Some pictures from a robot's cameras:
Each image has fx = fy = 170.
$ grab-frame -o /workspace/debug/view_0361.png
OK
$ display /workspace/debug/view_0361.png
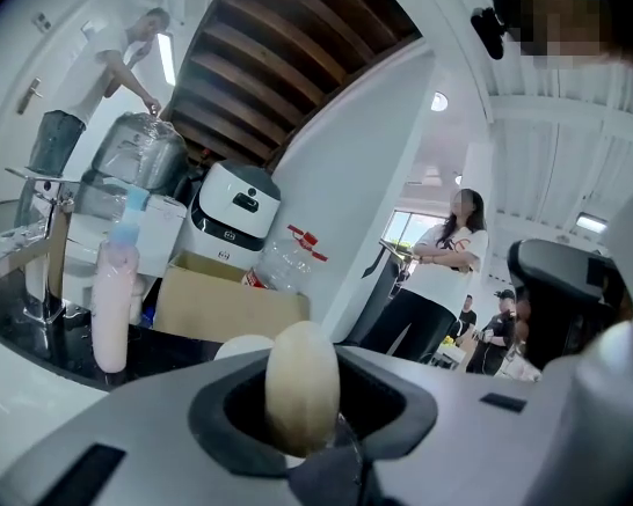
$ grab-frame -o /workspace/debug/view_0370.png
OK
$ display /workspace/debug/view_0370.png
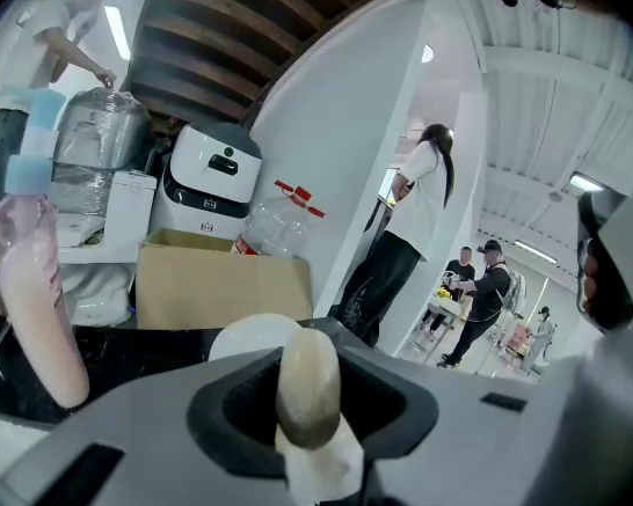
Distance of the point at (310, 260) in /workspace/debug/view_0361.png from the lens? approximately 701 mm
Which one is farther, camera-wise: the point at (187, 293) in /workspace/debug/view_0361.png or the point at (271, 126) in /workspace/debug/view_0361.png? the point at (271, 126) in /workspace/debug/view_0361.png
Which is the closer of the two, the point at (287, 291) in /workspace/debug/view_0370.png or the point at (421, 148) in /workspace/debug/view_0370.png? the point at (287, 291) in /workspace/debug/view_0370.png
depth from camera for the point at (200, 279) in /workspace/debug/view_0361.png approximately 460 mm
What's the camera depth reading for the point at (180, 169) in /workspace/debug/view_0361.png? approximately 956 mm
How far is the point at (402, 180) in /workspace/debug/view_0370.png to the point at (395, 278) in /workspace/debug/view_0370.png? approximately 522 mm
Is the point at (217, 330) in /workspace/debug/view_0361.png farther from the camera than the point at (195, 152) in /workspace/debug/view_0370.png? no
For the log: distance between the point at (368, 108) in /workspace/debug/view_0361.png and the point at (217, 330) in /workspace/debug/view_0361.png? approximately 1527 mm
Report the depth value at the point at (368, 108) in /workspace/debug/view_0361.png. approximately 1021 mm
